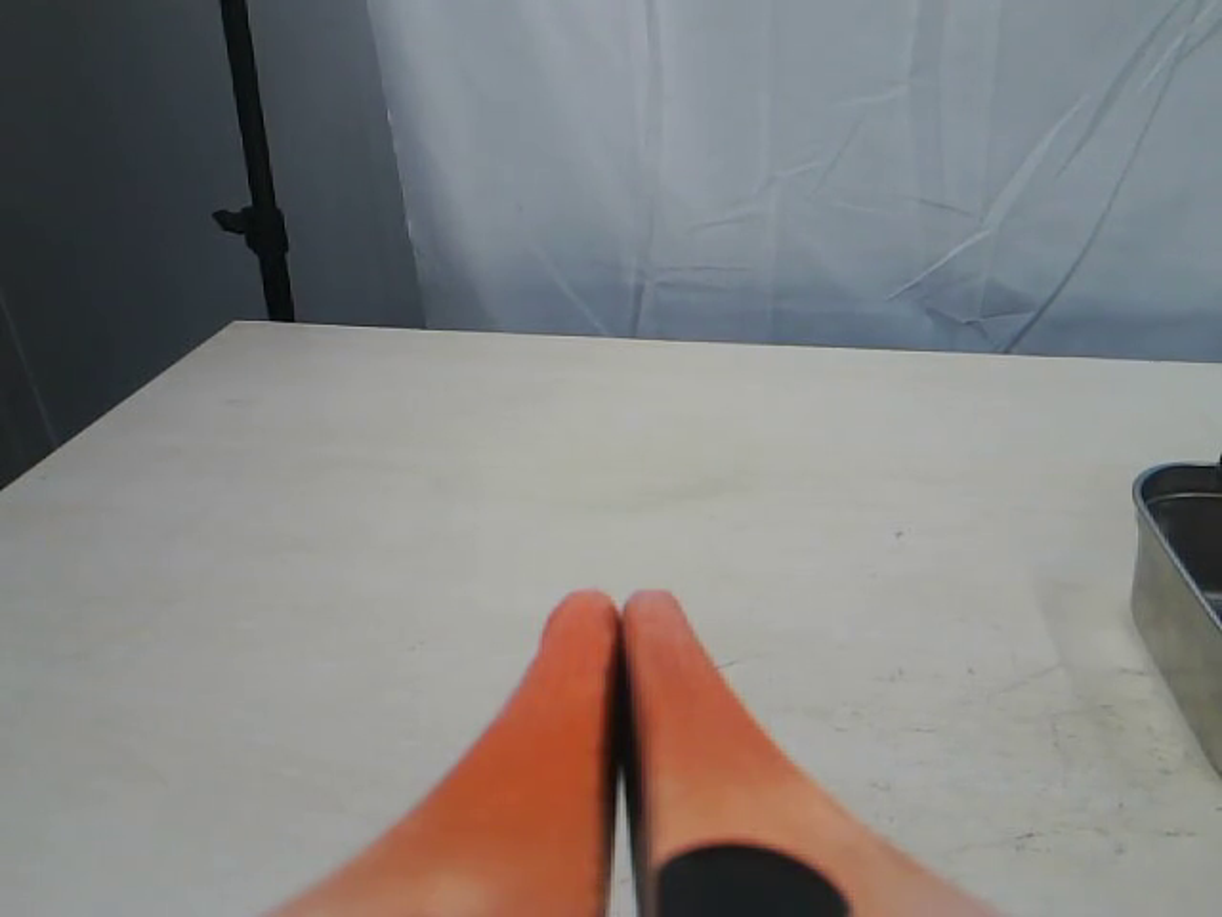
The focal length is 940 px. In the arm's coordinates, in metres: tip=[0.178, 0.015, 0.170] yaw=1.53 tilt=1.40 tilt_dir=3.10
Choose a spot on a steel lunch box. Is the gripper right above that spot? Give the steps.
Steel lunch box: pixel (1175, 574)
Going straight down, the gripper lands: below the image
Error right in the image ≈ 0.210 m
Error up in the image ≈ 0.189 m
Image right, in the arm's axes = (cos(yaw), sin(yaw)) = (cos(1.53), sin(1.53)) = (0.041, 0.999)
Image up, in the arm's axes = (-sin(yaw), cos(yaw)) = (-0.999, 0.041)
Move = error right × image right + error up × image up = 0.210 × (0.041, 0.999) + 0.189 × (-0.999, 0.041) = (-0.180, 0.218) m
New position = tip + move = (0.178, 0.015) + (-0.180, 0.218) = (-0.002, 0.233) m
Length of the move = √((-0.180)² + 0.218²) = 0.283 m
Lined up (within 0.02 m)? 0.283 ≥ 0.02, so no
